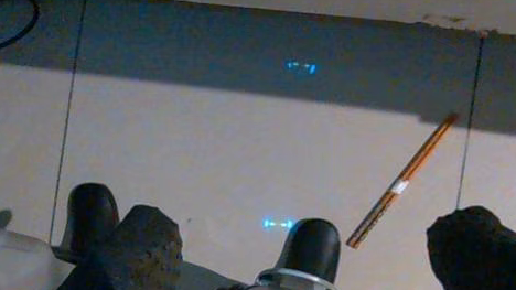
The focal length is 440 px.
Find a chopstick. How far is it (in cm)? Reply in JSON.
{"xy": [398, 185], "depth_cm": 59.5}
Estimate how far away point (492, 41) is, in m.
0.58
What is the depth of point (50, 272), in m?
0.43
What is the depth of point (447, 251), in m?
0.10
